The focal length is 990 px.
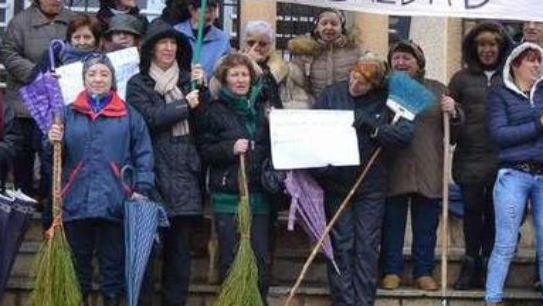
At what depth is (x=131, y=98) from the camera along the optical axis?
603 centimetres

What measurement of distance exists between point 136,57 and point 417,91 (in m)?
1.81

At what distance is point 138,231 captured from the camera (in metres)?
5.72

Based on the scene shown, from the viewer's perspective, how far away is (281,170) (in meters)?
6.10

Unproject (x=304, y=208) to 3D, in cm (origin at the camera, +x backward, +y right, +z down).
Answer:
(-626, 20, 35)

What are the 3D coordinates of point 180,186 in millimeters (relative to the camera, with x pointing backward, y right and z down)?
(-5945, -546, 200)

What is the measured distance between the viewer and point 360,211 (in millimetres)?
6255

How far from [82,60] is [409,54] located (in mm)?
2117

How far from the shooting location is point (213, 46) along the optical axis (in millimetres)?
6838

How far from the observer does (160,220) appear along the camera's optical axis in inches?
229

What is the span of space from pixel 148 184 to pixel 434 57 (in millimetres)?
4103

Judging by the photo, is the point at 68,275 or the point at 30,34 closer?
the point at 68,275

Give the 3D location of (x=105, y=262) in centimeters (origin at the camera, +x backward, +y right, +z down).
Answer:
(-578, -97, 64)

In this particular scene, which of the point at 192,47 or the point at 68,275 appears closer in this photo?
the point at 68,275

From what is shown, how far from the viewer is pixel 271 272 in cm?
670

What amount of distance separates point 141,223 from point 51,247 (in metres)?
0.53

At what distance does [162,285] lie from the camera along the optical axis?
20.0 ft

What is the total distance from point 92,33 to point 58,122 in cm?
83

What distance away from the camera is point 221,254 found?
6030mm

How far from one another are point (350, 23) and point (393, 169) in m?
1.98
